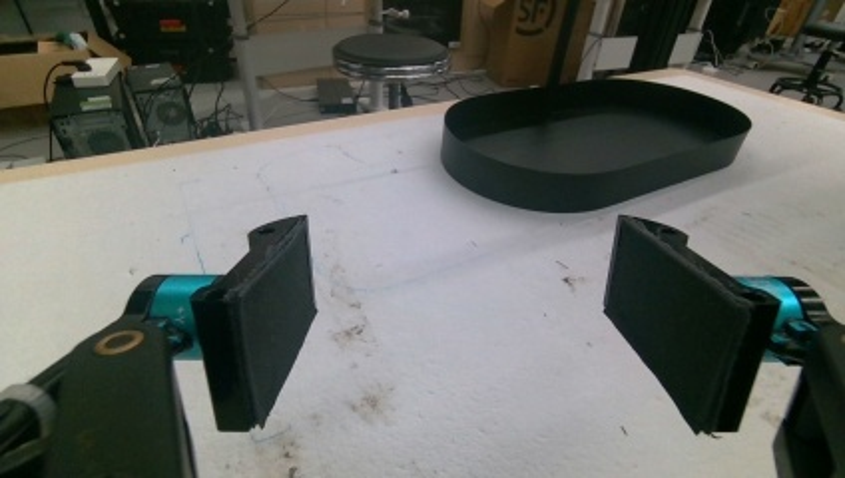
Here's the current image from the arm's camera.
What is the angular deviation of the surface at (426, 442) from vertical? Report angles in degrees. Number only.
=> 90
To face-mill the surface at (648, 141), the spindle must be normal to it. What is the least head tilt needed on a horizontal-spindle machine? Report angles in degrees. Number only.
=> 89
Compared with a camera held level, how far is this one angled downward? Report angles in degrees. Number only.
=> 36
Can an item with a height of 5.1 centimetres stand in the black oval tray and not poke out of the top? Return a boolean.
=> false
